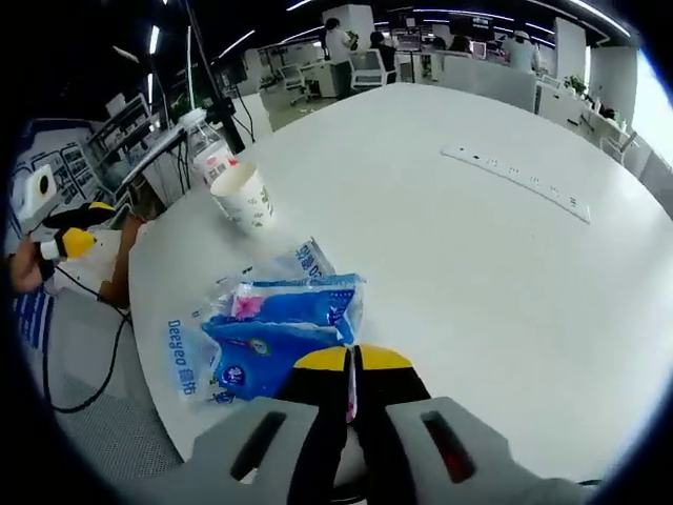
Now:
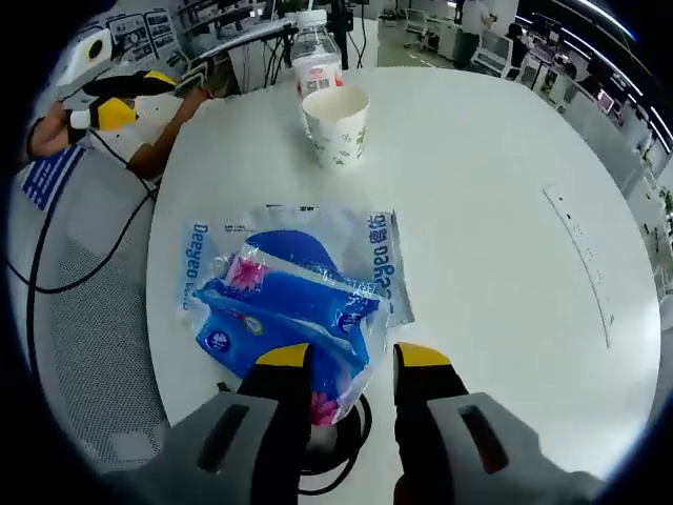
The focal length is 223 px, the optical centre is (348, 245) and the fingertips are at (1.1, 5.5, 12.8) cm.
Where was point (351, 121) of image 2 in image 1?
[250, 186]
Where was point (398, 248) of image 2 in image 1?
[326, 262]
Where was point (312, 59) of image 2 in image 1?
[206, 152]
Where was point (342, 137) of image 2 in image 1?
[248, 202]
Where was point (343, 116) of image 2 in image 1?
[242, 184]
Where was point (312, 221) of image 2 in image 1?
[256, 276]
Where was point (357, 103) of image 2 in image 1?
[250, 171]
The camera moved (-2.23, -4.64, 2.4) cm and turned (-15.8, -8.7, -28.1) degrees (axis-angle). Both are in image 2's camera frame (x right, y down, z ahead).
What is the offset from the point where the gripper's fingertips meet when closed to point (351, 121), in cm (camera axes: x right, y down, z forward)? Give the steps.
Same point in image 1: (250, 186)
Lens distortion: noticeable, but triangulation still works here
Without the rotation = (250, 186) rotated by (15.8, 8.7, 28.1) degrees = (334, 83)
Parallax in y = 83 - 121 = -38 px
Pixels from centre = 83 - 245 = -162 px
Depth = (focal length * move down - pixels from centre * move ahead) / parallax = (223 * (-4.64) - (-162) * 2.4) / (-38) = (-1034.72 - (-388.8)) / (-38) = -645.92 / (-38) = 17.0 cm
Right of the camera ≈ 0.3 cm
Down from the camera ≈ -10.7 cm
Offset = (right, down, depth) - fingertips = (0.3, -10.7, 17.0) - (1.1, 5.5, 12.8) = (-0.8, -16.2, 4.2) cm
Is that point where the fingertips would close? no
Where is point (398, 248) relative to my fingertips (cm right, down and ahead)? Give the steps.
Same point in image 1: (326, 262)
Lens distortion: small
Without the rotation = (326, 262) rotated by (15.8, 8.7, 28.1) degrees = (368, 198)
Parallax in y = 198 - 248 = -50 px
Pixels from centre = 198 - 245 = -47 px
Depth = (focal length * move down - pixels from centre * move ahead) / parallax = (223 * (-4.64) - (-47) * 2.4) / (-50) = (-1034.72 - (-112.8)) / (-50) = -921.92 / (-50) = 18.4 cm
Right of the camera = (x - centre x) * depth / focal length = (398 - 348) * 18.4 / 223 = 4.1 cm
Down from the camera = (y - centre y) * depth / focal length = (248 - 245) * 18.4 / 223 = 0.2 cm
Offset = (right, down, depth) - fingertips = (4.1, 0.2, 18.4) - (1.1, 5.5, 12.8) = (3.0, -5.3, 5.6) cm
Is that point where the fingertips would close? no
